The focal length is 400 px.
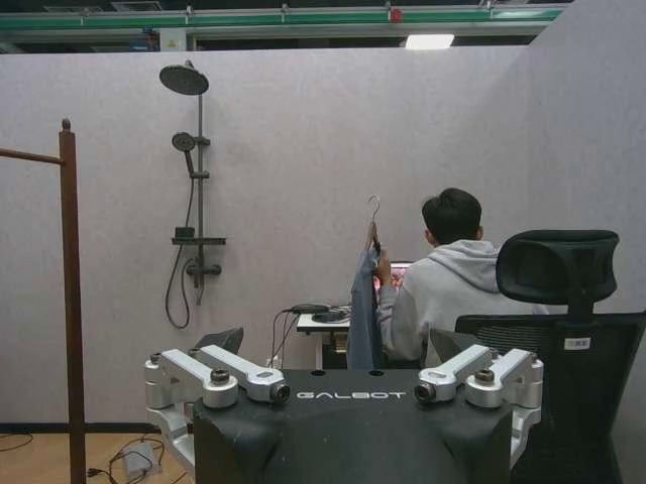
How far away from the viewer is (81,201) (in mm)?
2223

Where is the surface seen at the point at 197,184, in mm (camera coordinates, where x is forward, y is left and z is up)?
(2220, 681, 340)

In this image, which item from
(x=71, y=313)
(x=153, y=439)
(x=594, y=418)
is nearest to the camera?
(x=594, y=418)

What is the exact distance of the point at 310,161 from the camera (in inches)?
86.84

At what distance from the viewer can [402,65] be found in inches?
85.91

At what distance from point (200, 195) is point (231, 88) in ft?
2.067

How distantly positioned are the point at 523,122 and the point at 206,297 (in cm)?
201.9

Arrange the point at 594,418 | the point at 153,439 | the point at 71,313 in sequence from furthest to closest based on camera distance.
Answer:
1. the point at 153,439
2. the point at 71,313
3. the point at 594,418

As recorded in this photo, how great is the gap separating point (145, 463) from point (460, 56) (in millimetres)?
2651

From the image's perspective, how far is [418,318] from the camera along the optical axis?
3.869 ft

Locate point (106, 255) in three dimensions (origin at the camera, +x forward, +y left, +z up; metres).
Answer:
(2.246, 1.211, -0.065)

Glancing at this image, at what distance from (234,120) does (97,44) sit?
9.677 ft

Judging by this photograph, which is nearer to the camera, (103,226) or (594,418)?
(594,418)

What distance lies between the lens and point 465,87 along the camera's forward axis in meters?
2.176

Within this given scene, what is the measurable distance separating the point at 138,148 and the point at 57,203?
0.553 metres

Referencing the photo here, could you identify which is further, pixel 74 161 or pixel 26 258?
pixel 26 258

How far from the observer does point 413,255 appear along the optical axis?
85.94 inches

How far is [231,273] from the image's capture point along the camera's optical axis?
2.227 metres

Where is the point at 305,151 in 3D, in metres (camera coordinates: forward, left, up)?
(2.206, 0.074, 0.517)

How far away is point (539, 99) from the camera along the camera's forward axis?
2049 millimetres

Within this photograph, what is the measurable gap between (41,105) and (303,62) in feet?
4.985

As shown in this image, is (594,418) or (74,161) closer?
(594,418)

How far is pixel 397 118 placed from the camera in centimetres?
218.9
